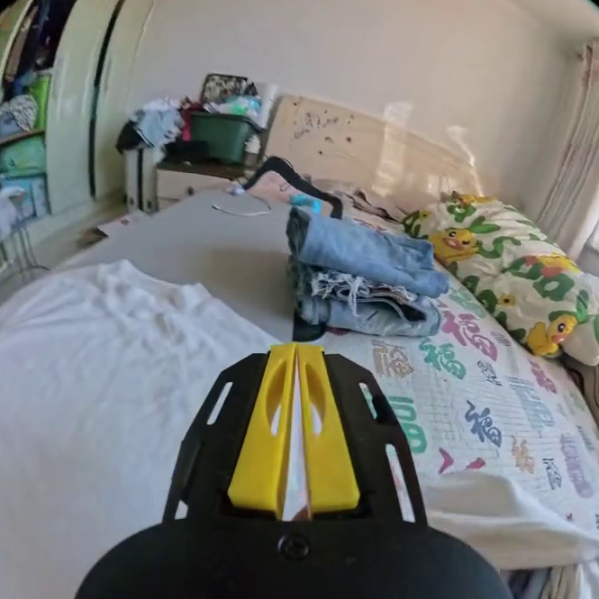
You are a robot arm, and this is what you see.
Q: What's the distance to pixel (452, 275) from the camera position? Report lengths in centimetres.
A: 111 centimetres
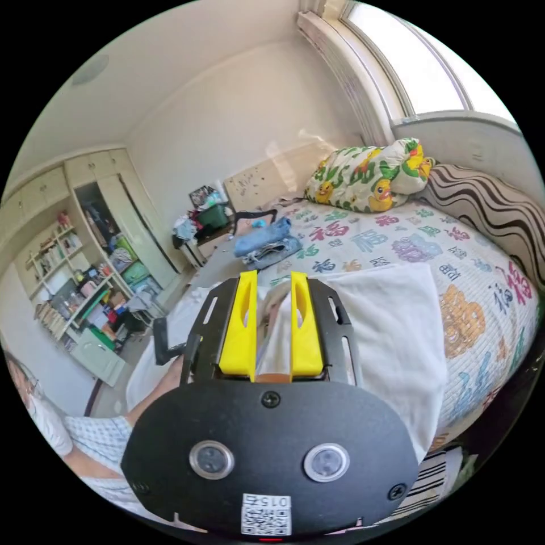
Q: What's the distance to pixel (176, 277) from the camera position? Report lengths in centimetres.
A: 307 centimetres
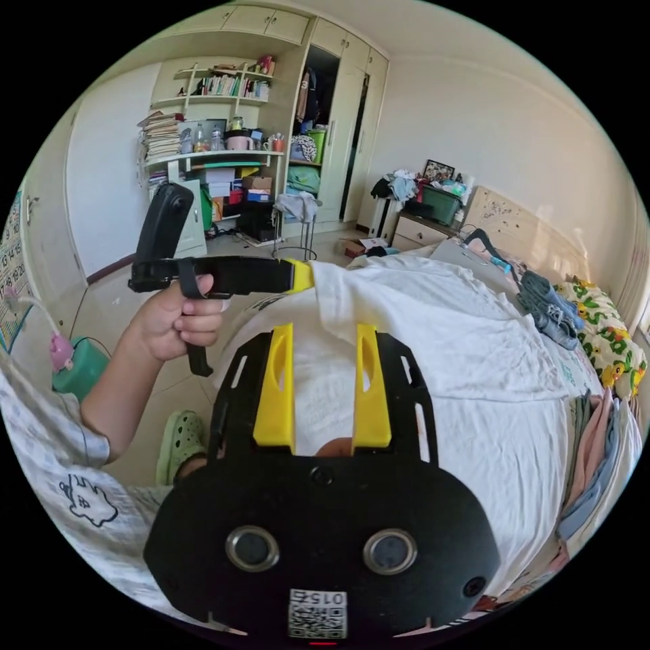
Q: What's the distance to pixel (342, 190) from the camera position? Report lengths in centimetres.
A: 237 centimetres
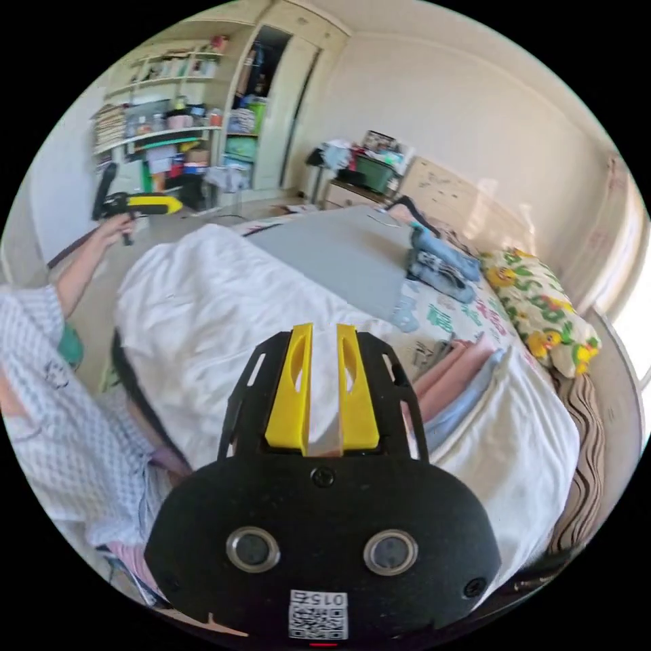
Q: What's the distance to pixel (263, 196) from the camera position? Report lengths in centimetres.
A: 244 centimetres
